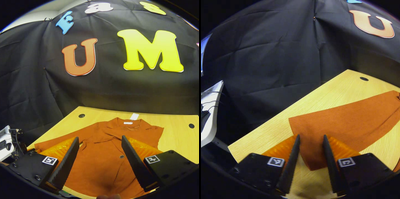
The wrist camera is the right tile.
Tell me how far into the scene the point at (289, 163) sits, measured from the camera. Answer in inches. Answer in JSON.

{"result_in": 2.6}

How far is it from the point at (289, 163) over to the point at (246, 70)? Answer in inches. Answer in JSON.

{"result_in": 23.7}

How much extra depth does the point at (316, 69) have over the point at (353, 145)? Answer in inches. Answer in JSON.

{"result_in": 19.7}

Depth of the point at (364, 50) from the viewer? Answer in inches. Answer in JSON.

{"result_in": 14.8}

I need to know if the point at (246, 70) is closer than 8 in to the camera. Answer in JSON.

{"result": false}

